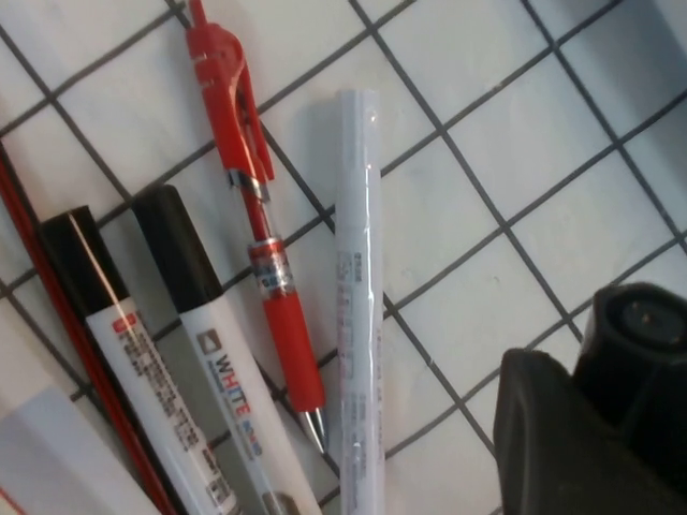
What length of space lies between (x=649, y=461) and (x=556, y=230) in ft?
0.435

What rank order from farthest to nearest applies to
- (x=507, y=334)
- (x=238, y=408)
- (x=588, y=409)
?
(x=507, y=334)
(x=238, y=408)
(x=588, y=409)

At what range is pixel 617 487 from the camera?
0.069m

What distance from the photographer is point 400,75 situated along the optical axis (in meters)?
0.212

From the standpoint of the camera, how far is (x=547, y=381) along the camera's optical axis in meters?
0.100

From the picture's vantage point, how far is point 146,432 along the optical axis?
20.2cm

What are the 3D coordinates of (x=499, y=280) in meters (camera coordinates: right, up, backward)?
(0.055, -0.005, -0.220)

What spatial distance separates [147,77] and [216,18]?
28 millimetres

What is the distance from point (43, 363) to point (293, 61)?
12.3cm

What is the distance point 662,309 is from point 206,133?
0.148 metres

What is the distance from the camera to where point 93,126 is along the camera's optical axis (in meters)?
0.205

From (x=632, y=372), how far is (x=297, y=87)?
0.143m

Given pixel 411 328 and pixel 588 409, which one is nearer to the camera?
pixel 588 409

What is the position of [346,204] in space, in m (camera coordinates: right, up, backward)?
(0.003, 0.019, -0.202)

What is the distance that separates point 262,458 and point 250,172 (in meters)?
0.089

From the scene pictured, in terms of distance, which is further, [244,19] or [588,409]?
[244,19]

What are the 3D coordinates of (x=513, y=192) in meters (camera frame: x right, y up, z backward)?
(0.059, 0.025, -0.218)

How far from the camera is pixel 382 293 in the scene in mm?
218

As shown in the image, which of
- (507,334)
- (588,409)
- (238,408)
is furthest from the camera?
(507,334)

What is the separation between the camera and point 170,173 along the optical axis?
0.207 metres

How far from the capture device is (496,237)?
0.219 metres

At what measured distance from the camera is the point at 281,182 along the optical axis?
21.1 cm

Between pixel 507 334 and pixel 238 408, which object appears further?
pixel 507 334
